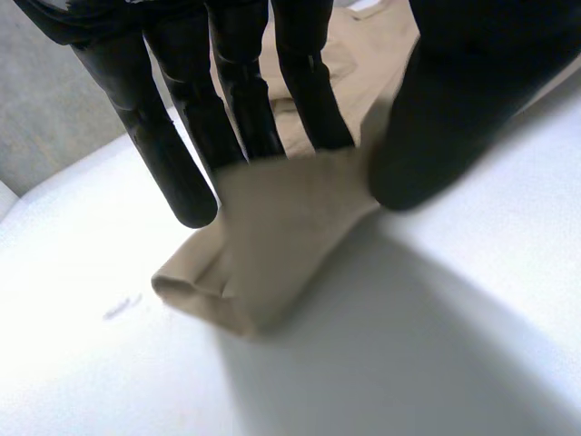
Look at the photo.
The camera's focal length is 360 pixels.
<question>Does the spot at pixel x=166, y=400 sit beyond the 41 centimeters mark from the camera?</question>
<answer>No</answer>
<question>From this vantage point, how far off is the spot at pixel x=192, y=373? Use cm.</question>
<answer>Roughly 20.3 centimeters</answer>
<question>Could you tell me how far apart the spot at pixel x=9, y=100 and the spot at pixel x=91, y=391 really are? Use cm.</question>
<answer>Roughly 61.9 centimeters</answer>
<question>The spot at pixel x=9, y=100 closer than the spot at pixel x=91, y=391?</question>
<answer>No</answer>
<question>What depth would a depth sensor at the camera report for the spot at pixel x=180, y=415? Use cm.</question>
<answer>Roughly 18.8 centimeters</answer>
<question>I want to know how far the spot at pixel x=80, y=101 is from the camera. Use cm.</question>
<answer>Roughly 64.9 centimeters</answer>
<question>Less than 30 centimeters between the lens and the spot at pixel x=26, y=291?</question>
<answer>No</answer>
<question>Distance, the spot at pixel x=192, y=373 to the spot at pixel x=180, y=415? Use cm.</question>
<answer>Roughly 2.2 centimeters</answer>
